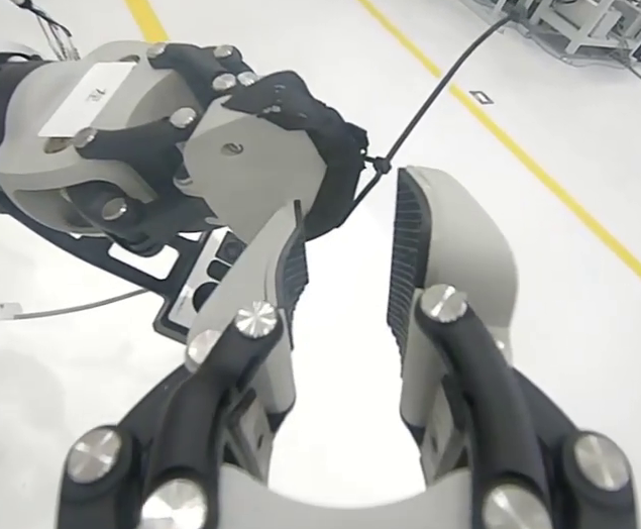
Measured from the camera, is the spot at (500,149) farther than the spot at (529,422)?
Yes.
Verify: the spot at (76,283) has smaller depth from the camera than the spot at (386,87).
Yes.
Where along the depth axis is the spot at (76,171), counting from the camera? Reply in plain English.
That's 147 millimeters.
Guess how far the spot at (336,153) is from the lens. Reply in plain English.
That's 134 millimeters.
